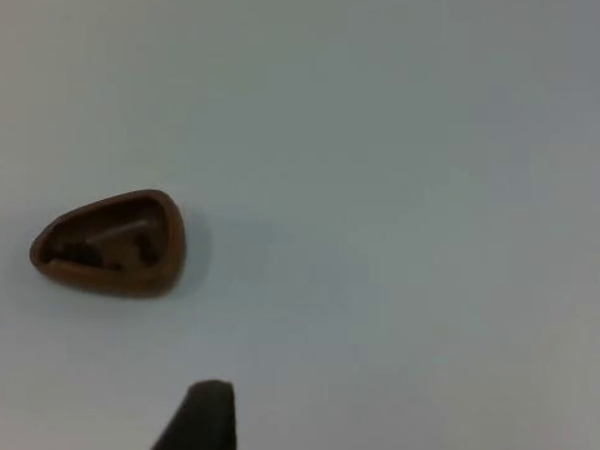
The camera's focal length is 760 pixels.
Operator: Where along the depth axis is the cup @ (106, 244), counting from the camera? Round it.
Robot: 48 cm.
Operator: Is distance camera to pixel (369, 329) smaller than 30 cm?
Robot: no
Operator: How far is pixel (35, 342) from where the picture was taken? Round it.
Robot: It's about 45 cm away.
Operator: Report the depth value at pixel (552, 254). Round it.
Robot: Pixel (552, 254) sits about 49 cm away.
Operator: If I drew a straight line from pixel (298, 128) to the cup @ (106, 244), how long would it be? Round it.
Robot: Approximately 17 cm.
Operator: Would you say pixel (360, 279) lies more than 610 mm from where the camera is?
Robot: no
